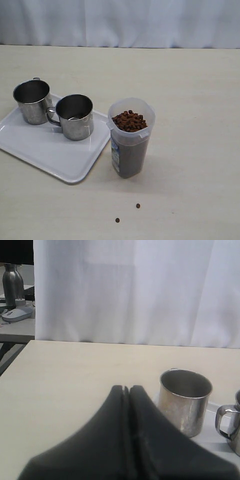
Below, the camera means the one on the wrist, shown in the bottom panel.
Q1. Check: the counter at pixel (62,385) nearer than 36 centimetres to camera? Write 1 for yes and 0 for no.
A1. 0

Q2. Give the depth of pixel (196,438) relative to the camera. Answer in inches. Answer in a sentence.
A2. Pixel (196,438) has a depth from the camera of 15.4 inches.

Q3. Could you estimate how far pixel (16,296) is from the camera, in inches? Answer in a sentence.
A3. Relative to the camera, pixel (16,296) sits at a depth of 40.5 inches.

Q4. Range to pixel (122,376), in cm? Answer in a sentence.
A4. In camera coordinates, pixel (122,376) has a depth of 55.0 centimetres.

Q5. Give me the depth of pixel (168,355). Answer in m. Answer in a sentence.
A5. Seen from the camera, pixel (168,355) lies at a depth of 0.650 metres.

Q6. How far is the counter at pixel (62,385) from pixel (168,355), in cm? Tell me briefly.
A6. Straight-line distance, the counter at pixel (62,385) to pixel (168,355): 29.1 centimetres.

